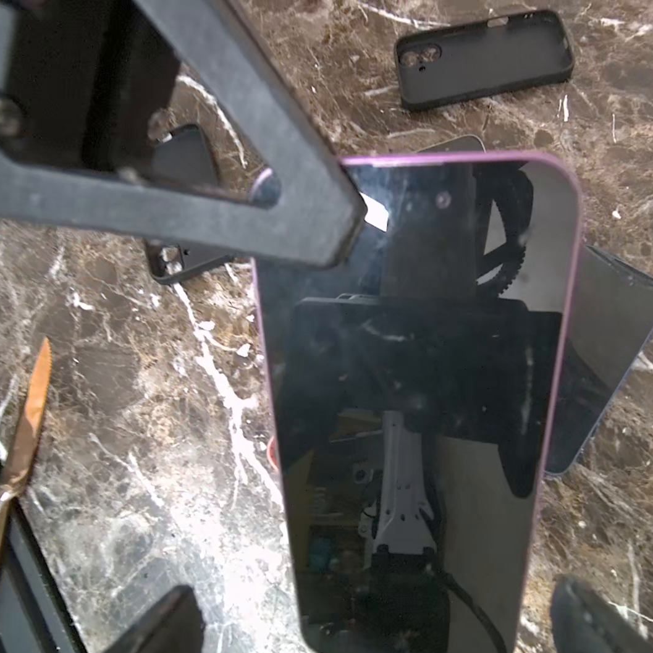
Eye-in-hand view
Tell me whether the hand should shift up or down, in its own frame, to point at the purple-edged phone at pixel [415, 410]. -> Move up.
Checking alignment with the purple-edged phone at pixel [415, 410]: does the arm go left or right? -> Right!
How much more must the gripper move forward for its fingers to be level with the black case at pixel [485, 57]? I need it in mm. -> Roughly 382 mm.
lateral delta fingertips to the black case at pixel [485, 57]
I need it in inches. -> 4.0 in to the right, approximately.
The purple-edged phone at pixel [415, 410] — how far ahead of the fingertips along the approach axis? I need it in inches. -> I'd say 1.1 in.
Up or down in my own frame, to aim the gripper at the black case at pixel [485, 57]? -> You'd move up.
